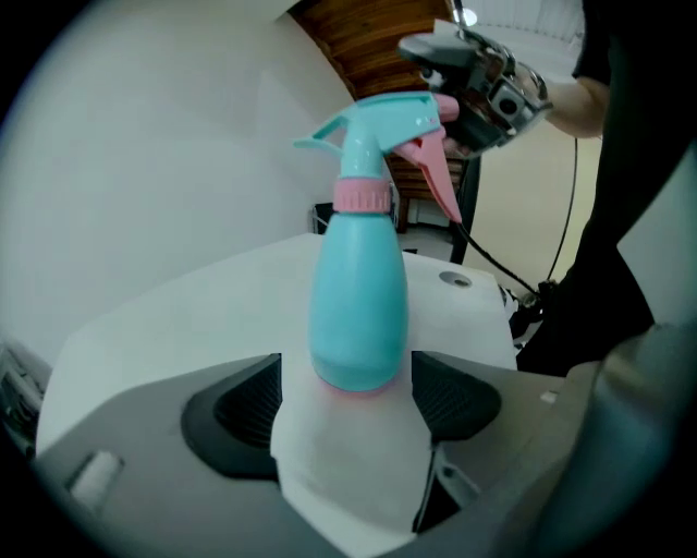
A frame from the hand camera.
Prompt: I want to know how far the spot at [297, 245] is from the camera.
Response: 49cm

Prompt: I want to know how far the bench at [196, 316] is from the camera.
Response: 20cm

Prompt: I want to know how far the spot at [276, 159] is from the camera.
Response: 102cm

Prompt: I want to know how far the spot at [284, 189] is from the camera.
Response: 118cm

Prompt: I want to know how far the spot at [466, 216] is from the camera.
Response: 142cm

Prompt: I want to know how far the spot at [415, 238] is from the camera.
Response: 327cm

